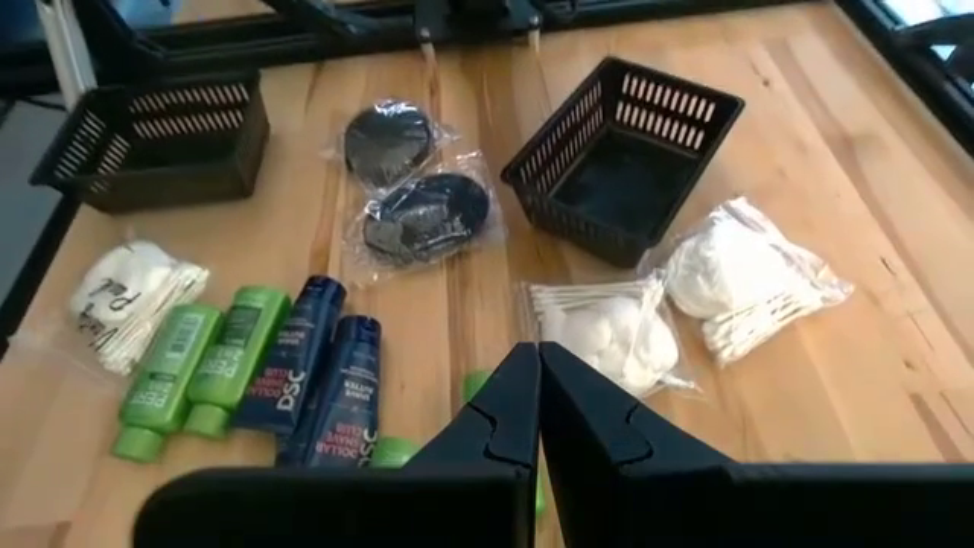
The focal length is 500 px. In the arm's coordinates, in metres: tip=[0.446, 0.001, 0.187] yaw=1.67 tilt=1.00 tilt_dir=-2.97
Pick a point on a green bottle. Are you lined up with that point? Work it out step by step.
Green bottle: pixel (154, 410)
Where the gripper would land if lowered straight down: (555, 519)
Error right in the image ≈ -0.231 m
Error up in the image ≈ 0.055 m
Image right, in the arm's axes = (cos(yaw), sin(yaw)) = (cos(1.67), sin(1.67)) = (-0.099, 0.995)
Image up, in the arm's axes = (-sin(yaw), cos(yaw)) = (-0.995, -0.099)
Move = error right × image right + error up × image up = -0.231 × (-0.099, 0.995) + 0.055 × (-0.995, -0.099) = (-0.032, -0.235) m
New position = tip + move = (0.446, 0.001) + (-0.032, -0.235) = (0.414, -0.234) m
Distance to move = √((-0.032)² + (-0.235)²) = 0.237 m
Lined up (within 0.02 m)? 0.237 ≥ 0.02, so no
